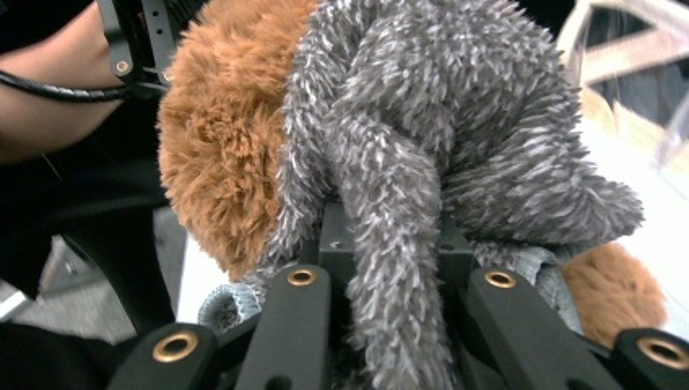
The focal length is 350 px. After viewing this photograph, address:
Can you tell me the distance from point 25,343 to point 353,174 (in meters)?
0.41

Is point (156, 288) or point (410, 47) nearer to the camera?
point (410, 47)

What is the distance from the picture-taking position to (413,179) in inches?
2.95

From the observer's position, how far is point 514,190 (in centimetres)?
8.6

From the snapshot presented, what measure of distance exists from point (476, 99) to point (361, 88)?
0.089 feet

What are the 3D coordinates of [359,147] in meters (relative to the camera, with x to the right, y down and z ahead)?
(0.003, -0.010, 0.078)

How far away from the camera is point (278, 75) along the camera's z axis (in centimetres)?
12.0

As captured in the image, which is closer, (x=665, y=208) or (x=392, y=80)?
(x=392, y=80)

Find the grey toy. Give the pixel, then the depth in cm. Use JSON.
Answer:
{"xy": [398, 268], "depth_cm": 6.9}

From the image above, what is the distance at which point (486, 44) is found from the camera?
83 mm

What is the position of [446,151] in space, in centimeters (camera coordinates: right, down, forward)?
(2.4, -1.0, 8.4)

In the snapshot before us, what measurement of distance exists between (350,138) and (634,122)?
49.7cm

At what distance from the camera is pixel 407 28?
82 mm

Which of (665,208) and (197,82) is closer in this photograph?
(197,82)

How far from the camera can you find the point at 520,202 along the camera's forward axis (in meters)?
0.09

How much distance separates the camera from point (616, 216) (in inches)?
3.47

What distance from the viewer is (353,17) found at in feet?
0.28
